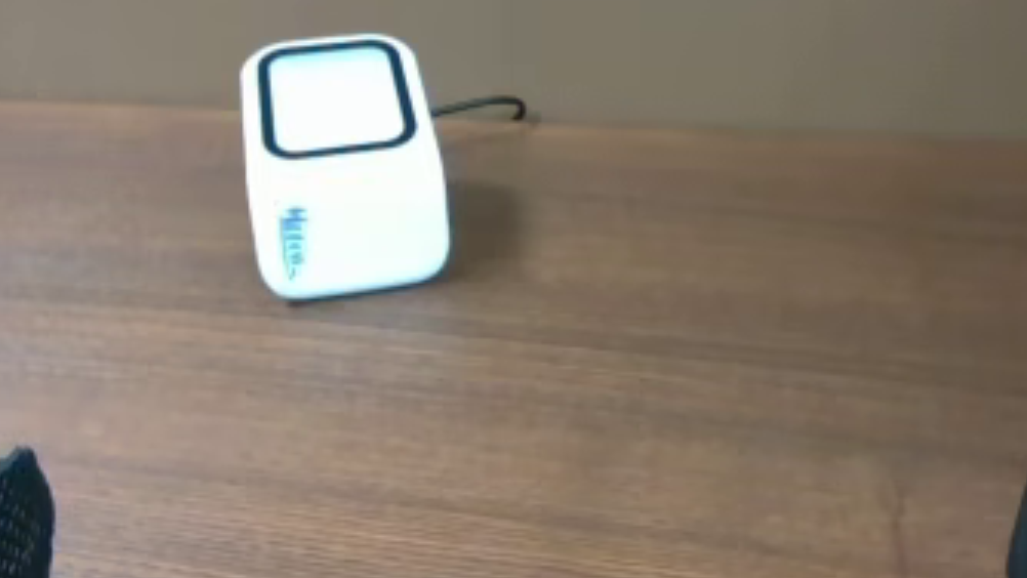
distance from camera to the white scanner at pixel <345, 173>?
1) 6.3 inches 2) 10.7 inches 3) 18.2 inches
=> 3)
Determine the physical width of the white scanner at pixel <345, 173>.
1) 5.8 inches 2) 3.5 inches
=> 2)
